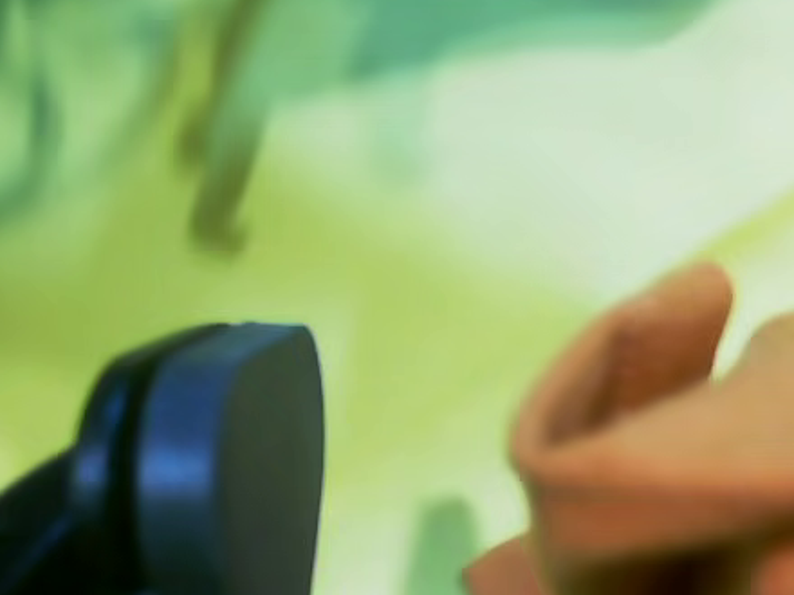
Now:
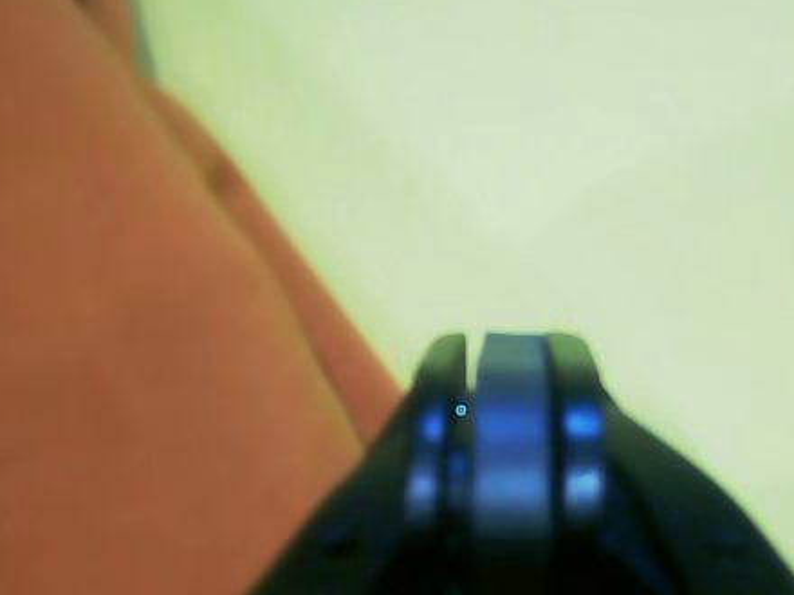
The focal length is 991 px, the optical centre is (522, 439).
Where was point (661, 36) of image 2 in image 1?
out of view
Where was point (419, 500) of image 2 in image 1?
on the gripper
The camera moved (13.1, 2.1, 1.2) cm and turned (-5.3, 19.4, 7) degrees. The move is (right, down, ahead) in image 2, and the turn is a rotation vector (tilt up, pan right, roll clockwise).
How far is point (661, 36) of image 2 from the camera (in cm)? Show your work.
Match in image 1: out of view, so can't triangulate
Depth by eye ≈ 18.2 cm
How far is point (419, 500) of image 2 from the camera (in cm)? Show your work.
Match in image 1: it moves with the camera, so can't triangulate
Depth by eye ≈ 9.1 cm
